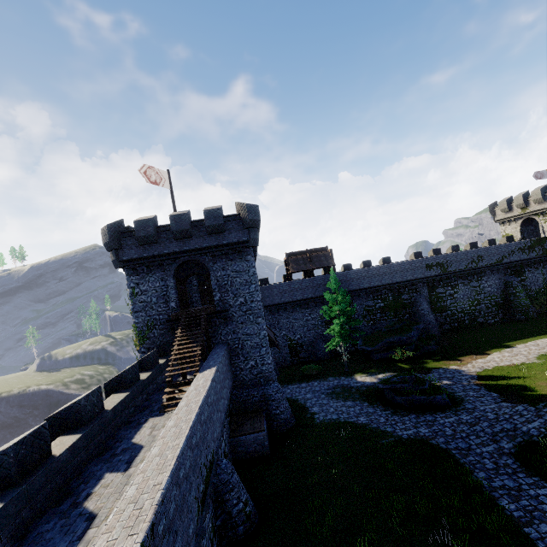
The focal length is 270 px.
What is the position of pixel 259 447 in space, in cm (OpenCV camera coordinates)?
(-90, 1109, 1744)

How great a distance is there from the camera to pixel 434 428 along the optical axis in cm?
1667

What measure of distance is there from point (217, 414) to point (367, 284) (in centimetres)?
2806

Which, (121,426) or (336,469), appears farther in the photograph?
(336,469)

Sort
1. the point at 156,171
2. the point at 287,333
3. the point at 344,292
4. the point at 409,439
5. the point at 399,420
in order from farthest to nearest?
the point at 287,333
the point at 344,292
the point at 156,171
the point at 399,420
the point at 409,439

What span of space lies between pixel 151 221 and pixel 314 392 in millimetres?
20042

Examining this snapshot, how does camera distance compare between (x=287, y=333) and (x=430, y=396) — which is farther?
(x=287, y=333)

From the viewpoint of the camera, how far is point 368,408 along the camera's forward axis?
20578 millimetres

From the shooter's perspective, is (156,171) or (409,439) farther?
(156,171)

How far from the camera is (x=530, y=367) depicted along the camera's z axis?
22.1 metres

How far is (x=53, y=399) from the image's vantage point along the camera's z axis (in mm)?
73625

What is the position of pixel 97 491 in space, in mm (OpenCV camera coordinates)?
(-5143, 6394, 8008)

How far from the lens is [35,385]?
75.0 metres

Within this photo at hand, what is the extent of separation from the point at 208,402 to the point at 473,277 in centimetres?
4020

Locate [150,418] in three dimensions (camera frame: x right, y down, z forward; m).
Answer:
(-5.54, 6.54, 12.35)

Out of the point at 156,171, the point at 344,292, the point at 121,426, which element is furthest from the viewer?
the point at 344,292

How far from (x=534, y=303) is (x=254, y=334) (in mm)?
41278

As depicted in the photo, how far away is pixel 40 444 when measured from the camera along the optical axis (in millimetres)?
8141

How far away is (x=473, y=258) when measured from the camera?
122 feet

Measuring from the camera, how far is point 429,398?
18969 mm

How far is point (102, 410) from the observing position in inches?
444

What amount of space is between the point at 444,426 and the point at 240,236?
719 inches

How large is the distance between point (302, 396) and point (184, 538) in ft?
63.2
